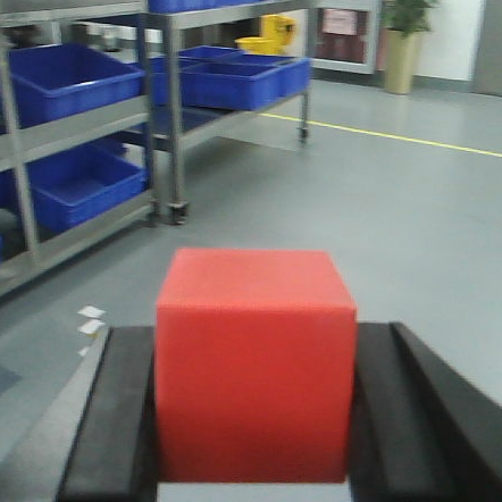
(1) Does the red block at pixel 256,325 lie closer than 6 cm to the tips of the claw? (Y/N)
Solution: Y
